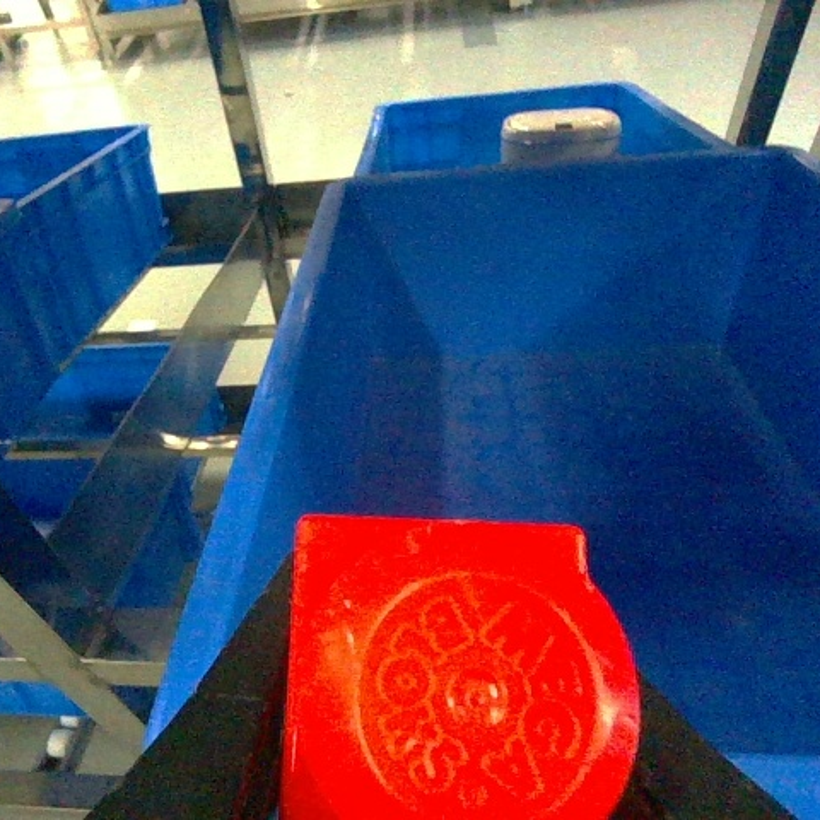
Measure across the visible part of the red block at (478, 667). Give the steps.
Physical span ≈ 3.4 cm
Opposite edges: (289, 667), (634, 667)
Apparent span = 634 − 289 = 345 px
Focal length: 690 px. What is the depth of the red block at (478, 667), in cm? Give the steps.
Distance from the camera = focal length × physical span ÷ apparent span = 690 × 3.4 ÷ 345 = 6.8 cm
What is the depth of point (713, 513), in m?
0.462
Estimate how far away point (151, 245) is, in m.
0.978
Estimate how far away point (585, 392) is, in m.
0.574
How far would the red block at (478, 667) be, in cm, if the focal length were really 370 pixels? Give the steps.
Distance from the camera = focal length × physical span ÷ apparent span = 370 × 3.4 ÷ 345 = 3.6 cm
